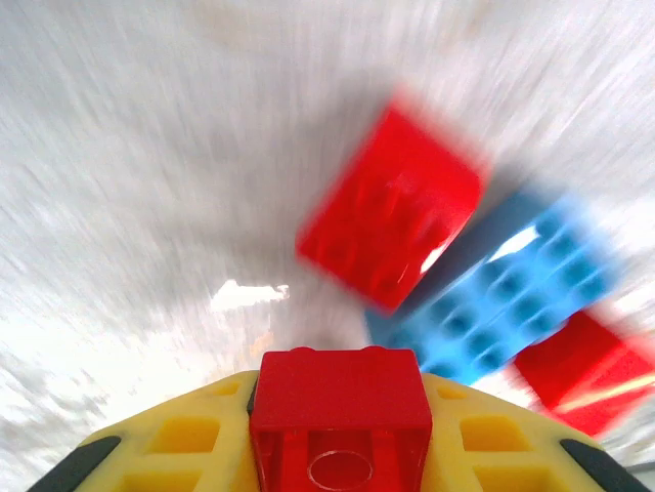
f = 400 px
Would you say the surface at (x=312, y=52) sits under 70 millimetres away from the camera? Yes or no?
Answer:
no
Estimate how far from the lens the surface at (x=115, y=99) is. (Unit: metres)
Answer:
0.104 metres
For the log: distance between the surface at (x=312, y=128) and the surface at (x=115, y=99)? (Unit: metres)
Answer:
0.052 metres
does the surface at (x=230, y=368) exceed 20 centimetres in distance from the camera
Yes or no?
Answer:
no
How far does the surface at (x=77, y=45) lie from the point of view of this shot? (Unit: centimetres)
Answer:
10.0 centimetres
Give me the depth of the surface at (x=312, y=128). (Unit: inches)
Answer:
4.3 inches
